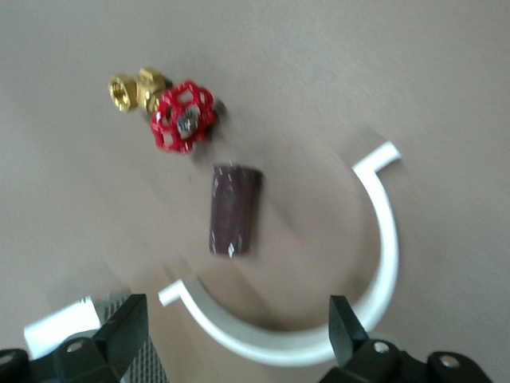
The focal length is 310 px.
If every pixel's x is replaced by the image width minus x, which side of the white curved bracket does the red valve wheel land on, left or right?
Answer: right
Which of the red valve wheel or the white curved bracket would come nearer the other if slid leftward in the camera's view?
Answer: the white curved bracket
Going from the bottom of the image toward the top, which do you get to later: the white curved bracket or the dark brown electrolytic capacitor?
Answer: the dark brown electrolytic capacitor
